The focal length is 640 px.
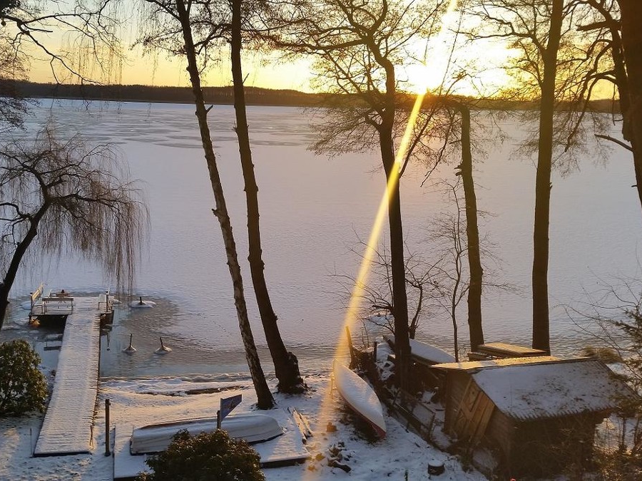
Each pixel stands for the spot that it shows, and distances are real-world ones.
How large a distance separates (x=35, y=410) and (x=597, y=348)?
13.0 m

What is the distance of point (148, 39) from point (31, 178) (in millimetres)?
13723

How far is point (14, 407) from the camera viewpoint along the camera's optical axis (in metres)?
10.6

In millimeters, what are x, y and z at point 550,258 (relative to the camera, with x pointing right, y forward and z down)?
(9764, 28011, 762)

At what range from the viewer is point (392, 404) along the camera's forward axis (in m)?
12.4

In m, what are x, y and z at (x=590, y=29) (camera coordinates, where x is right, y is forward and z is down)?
(3.30, 8.09, -2.60)

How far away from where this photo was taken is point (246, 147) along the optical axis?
37.6 feet

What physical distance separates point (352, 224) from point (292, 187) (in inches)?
431

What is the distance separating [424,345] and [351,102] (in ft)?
18.4

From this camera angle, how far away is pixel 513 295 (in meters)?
24.1

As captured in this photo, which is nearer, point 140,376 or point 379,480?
point 379,480

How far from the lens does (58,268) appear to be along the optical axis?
1022 inches

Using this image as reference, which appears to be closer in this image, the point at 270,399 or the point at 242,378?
the point at 270,399

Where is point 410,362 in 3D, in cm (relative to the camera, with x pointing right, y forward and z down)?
(181, 1313, 248)

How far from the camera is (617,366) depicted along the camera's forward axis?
54.9 ft

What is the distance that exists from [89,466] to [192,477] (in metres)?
3.50

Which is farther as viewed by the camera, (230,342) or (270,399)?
(230,342)

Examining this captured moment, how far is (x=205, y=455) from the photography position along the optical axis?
21.3ft

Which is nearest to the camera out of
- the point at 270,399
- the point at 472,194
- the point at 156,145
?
the point at 270,399

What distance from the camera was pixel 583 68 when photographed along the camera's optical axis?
45.6 ft

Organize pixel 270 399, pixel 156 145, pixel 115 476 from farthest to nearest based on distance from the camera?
pixel 156 145 > pixel 270 399 > pixel 115 476

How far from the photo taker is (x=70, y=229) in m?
18.7

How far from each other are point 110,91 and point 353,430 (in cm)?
700
